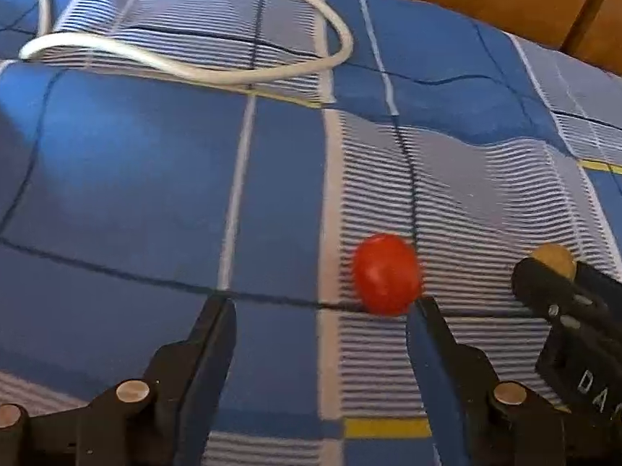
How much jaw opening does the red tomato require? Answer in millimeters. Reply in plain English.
About 25 millimeters.
